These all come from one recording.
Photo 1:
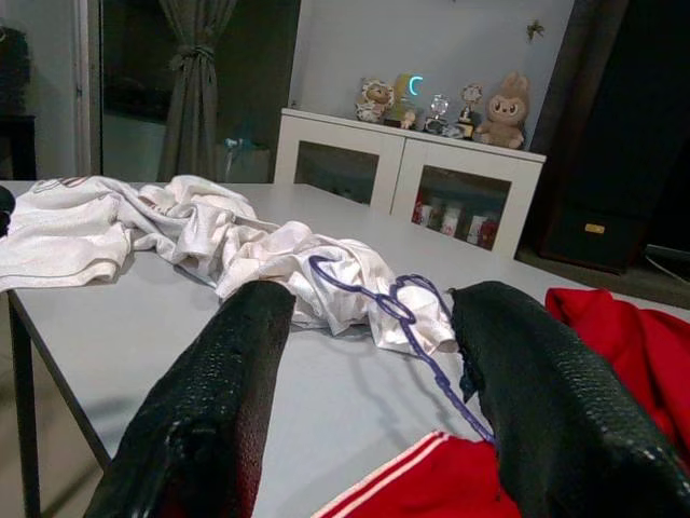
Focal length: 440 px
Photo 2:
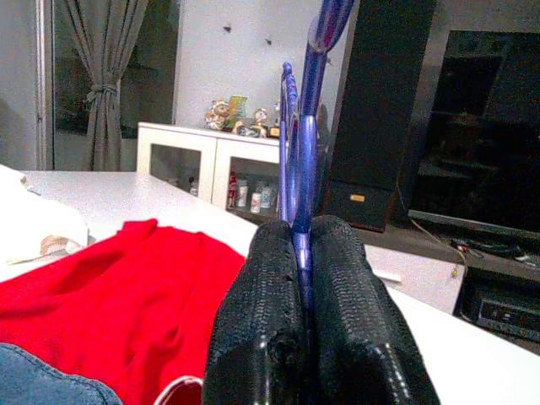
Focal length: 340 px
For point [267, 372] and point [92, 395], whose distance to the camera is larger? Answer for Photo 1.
point [92, 395]
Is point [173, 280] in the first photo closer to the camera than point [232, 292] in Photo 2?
no
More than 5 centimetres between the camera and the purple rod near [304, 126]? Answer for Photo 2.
yes
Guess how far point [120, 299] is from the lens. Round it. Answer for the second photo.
39 centimetres
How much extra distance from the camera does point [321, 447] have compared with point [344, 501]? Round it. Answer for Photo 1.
6 centimetres
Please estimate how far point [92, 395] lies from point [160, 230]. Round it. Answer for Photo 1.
28 centimetres
